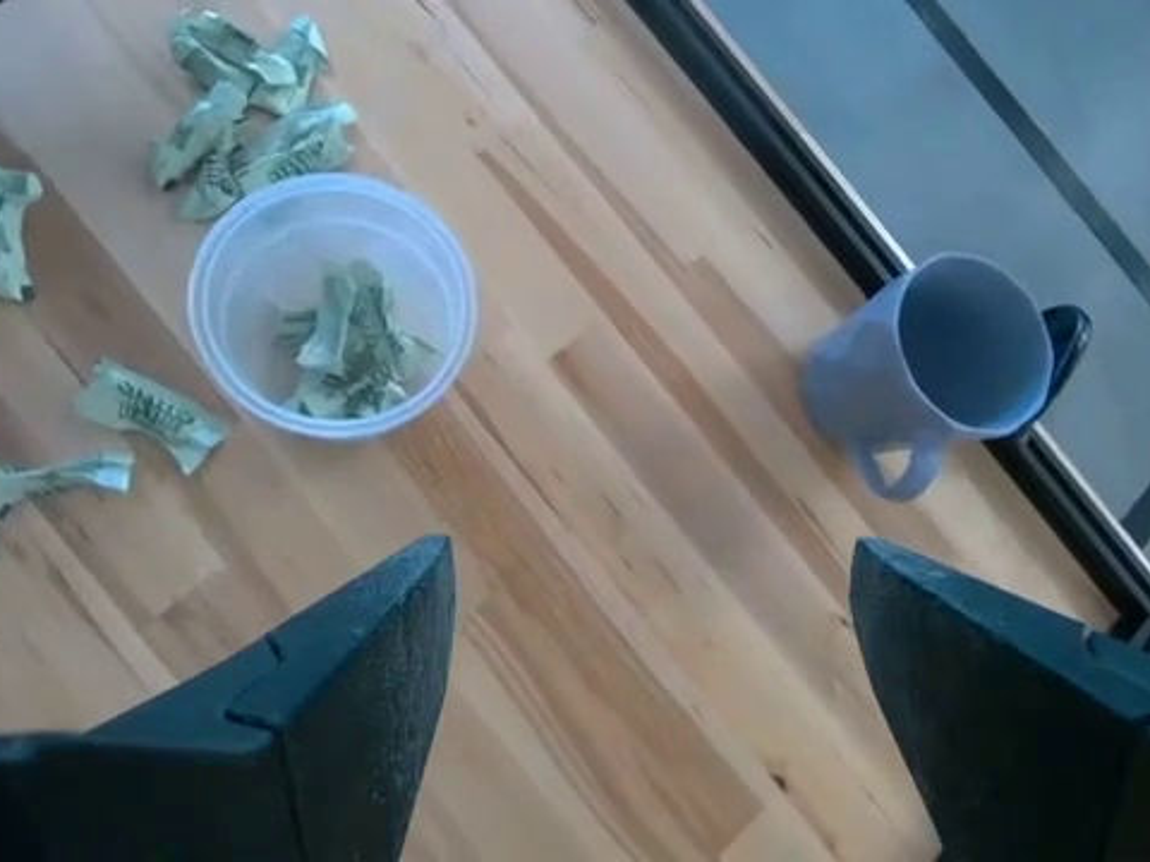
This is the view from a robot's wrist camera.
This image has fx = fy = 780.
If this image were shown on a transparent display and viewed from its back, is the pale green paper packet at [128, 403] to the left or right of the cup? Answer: Right
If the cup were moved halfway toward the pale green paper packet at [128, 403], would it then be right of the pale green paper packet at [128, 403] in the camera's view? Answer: Yes
